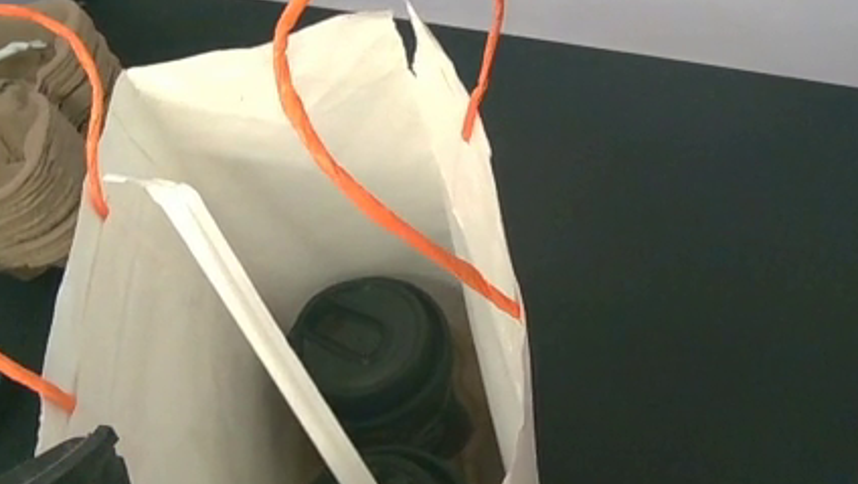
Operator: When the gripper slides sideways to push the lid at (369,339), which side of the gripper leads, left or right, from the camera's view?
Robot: Left.
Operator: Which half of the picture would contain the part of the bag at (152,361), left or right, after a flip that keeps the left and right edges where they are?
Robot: Left.
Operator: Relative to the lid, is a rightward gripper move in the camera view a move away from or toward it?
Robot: Away from.
